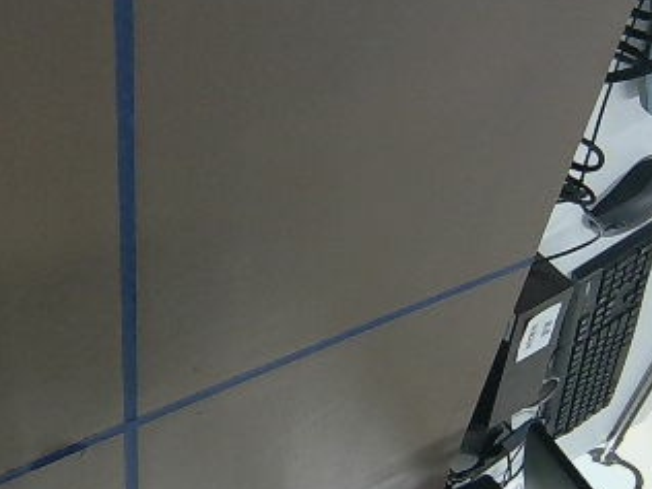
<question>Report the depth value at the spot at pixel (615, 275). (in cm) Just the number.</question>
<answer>122.2</answer>
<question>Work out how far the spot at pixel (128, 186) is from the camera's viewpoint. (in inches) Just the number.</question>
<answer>20.9</answer>
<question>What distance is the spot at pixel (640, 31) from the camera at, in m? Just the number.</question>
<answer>0.825</answer>
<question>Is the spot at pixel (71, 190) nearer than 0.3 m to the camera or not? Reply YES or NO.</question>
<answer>NO</answer>
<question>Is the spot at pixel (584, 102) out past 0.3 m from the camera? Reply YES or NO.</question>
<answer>YES</answer>
